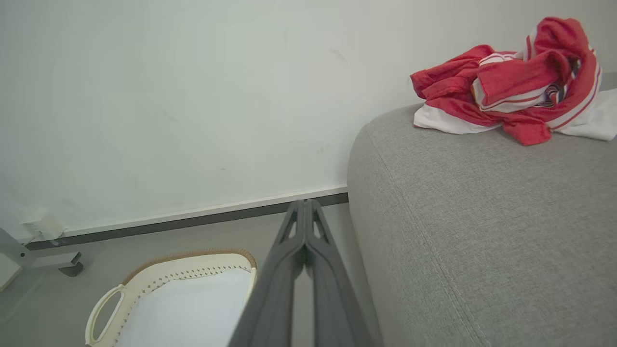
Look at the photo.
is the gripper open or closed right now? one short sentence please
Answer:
the gripper looks closed, with its fingertips together.
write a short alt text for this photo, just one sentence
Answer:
a robot gripper points toward a pale wall, with a basket on the floor to the left and crumpled fabric on a grey padded surface to the right.
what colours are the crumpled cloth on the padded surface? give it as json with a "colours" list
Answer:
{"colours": ["red", "white"]}
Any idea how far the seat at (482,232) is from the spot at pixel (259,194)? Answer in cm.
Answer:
Approx. 62.6 cm.
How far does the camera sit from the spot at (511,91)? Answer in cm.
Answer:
Approx. 24.3 cm.
